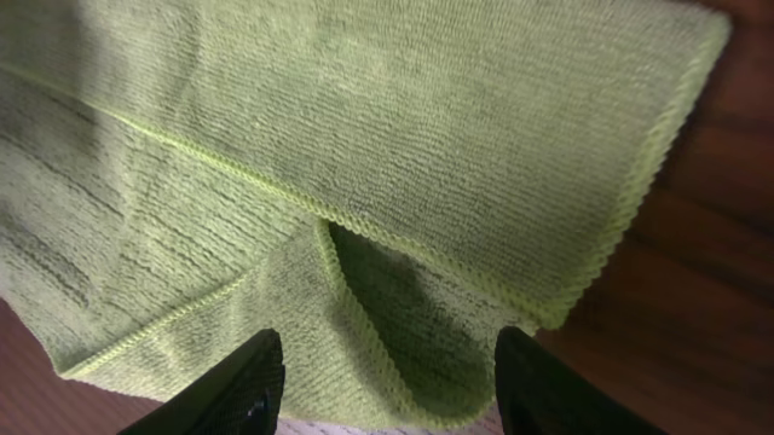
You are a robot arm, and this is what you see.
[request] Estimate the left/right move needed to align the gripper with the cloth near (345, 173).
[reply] 13 mm left.
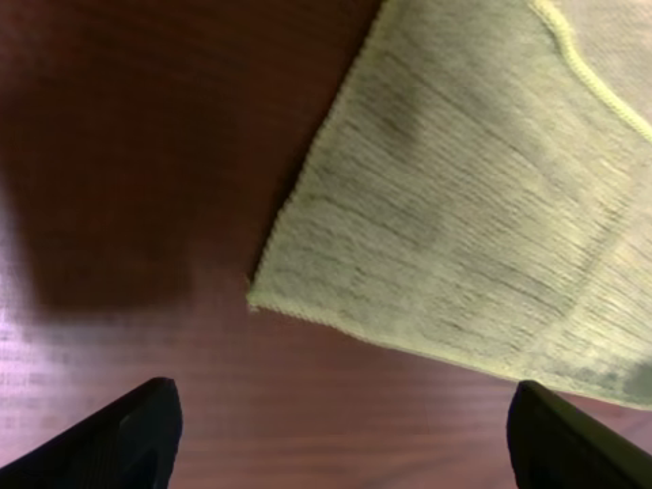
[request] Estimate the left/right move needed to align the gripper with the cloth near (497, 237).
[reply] 63 mm right.
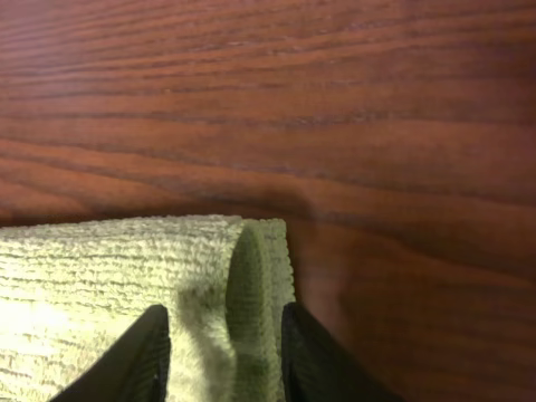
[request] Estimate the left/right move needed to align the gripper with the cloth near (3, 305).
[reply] 85 mm left.
